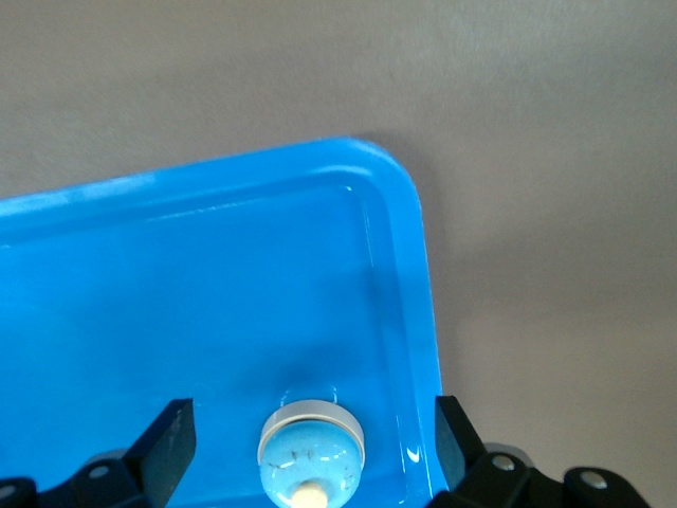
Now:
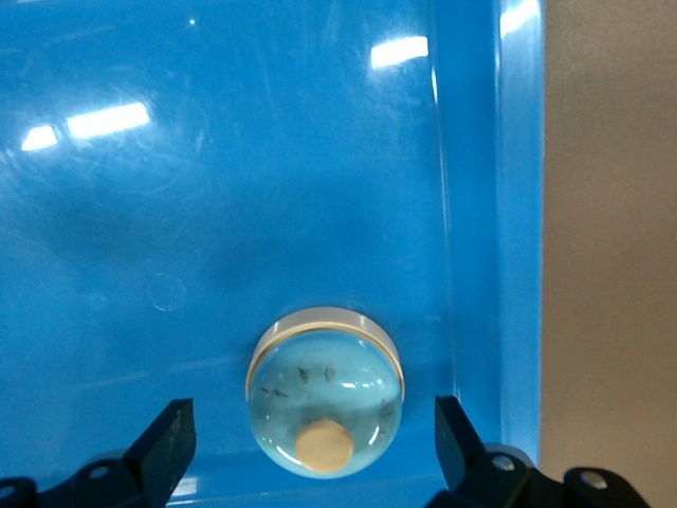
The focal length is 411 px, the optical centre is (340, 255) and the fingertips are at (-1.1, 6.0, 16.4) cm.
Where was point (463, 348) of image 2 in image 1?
[404, 424]
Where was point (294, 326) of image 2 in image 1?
[287, 417]
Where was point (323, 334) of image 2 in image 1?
[306, 424]
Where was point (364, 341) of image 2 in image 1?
[334, 426]
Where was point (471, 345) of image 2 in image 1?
[407, 424]
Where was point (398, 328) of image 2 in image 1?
[359, 411]
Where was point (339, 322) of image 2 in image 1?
[317, 413]
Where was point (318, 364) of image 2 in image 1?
[303, 447]
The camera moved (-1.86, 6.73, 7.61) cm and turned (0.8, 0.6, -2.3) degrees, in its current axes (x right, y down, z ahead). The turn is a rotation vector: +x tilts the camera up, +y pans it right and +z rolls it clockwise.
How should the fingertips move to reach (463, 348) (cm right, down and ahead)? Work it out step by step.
Same point in image 1: (404, 424)
Lens distortion: small
Corrected for the turn = (404, 424) rotated by (-0.8, -0.6, 2.3) degrees = (393, 433)
Parallax in y = 433 - 348 = 85 px
Pixels from centre = 433 - 255 = 178 px
Depth = (focal length · move down - pixels from centre · move ahead) / parallax = (411 · 6.73 - 178 · 7.61) / 85 = (2766.03 - 1354.58) / 85 = 1411.45 / 85 = 16.6 cm
Right of the camera = (x - centre x) · depth / focal length = (463 - 340) · 16.6 / 411 = 5.0 cm
Down from the camera = (y - centre y) · depth / focal length = (348 - 255) · 16.6 / 411 = 3.8 cm
Offset = (right, down, depth) - fingertips = (5.0, 3.8, 16.6) - (-1.1, 6.0, 16.4) = (6.1, -2.2, 0.2) cm
Would closing now pinch that exact spot? no
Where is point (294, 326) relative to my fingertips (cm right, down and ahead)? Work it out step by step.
Same point in image 1: (287, 417)
Lens distortion: small
Corrected for the turn = (287, 417) rotated by (-0.8, -0.6, 2.3) degrees = (276, 422)
Parallax in y = 422 - 326 = 96 px
Pixels from centre = 422 - 255 = 167 px
Depth = (focal length · move down - pixels from centre · move ahead) / parallax = (411 · 6.73 - 167 · 7.61) / 96 = (2766.03 - 1270.87) / 96 = 1495.16 / 96 = 15.6 cm
Right of the camera = (x - centre x) · depth / focal length = (294 - 340) · 15.6 / 411 = -1.7 cm
Down from the camera = (y - centre y) · depth / focal length = (326 - 255) · 15.6 / 411 = 2.7 cm
Offset = (right, down, depth) - fingertips = (-1.7, 2.7, 15.6) - (-1.1, 6.0, 16.4) = (-0.6, -3.3, -0.8) cm
Would closing now pinch that exact spot? no
